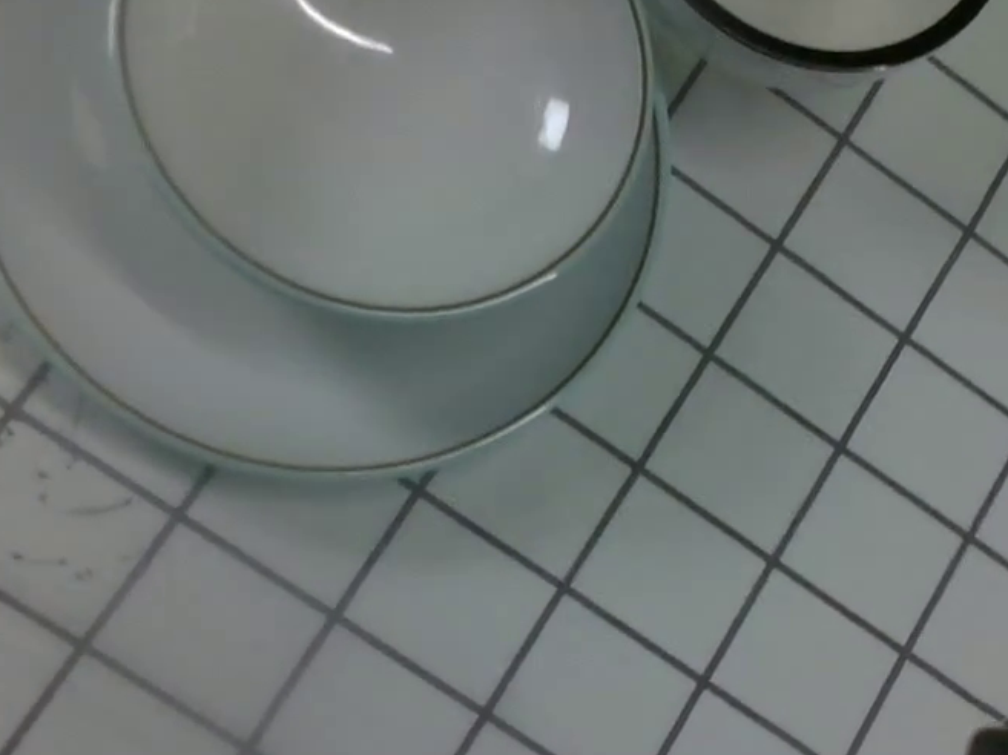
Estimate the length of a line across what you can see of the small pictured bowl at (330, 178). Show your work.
Actual span ≈ 12.9 cm
Edges: (129, 105), (649, 105)
Apparent span = 649 - 129 = 520 px
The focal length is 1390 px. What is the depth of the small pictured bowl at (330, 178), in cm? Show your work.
Depth = focal length * actual span / apparent span = 1390 * 12.9 / 520 = 34.5 cm
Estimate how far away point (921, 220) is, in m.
0.440
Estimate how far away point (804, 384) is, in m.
0.421
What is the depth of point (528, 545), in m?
0.390
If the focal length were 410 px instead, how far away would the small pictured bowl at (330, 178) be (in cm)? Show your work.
Depth = focal length * actual span / apparent span = 410 * 12.9 / 520 = 10.2 cm
